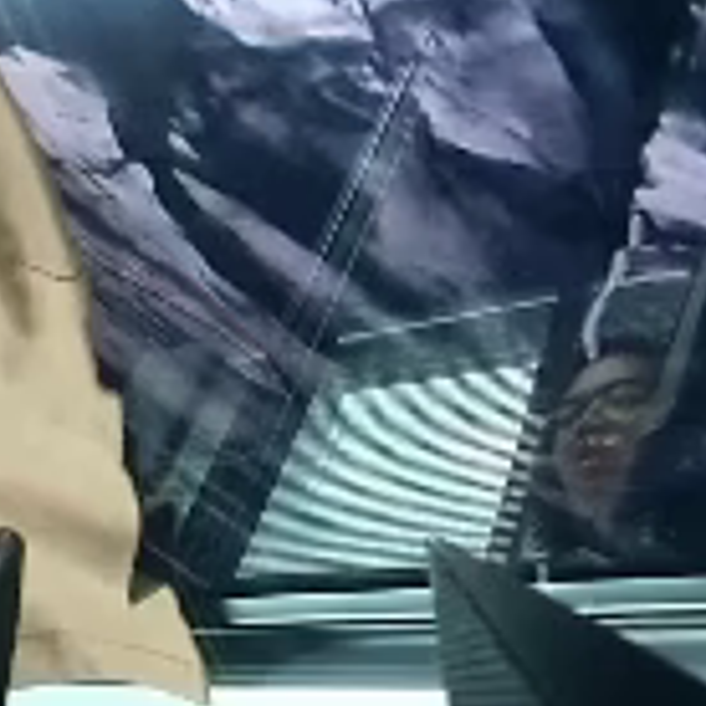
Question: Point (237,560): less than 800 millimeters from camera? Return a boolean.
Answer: True

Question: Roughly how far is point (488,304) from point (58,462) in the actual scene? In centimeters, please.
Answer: That's roughly 15.8 centimeters.

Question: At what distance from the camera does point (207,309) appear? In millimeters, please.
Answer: Somewhere near 299 millimeters.

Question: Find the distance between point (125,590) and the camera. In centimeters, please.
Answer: Approximately 39.7 centimeters.

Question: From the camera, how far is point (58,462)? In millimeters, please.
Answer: It's about 361 millimeters away.

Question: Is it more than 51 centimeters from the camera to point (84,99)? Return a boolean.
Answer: False

